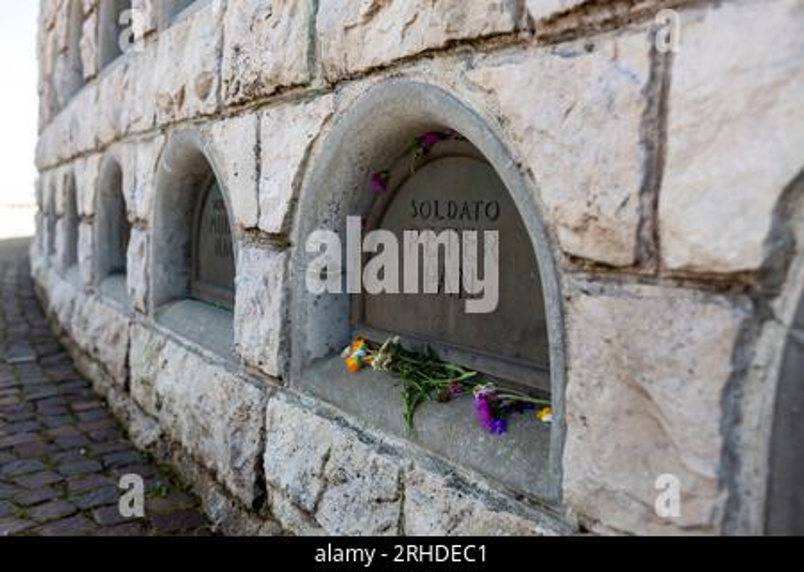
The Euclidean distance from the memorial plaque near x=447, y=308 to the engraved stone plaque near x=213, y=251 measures 1.11 m.
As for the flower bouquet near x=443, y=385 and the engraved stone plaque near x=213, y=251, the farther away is the engraved stone plaque.
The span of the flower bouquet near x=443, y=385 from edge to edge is 0.15 m.
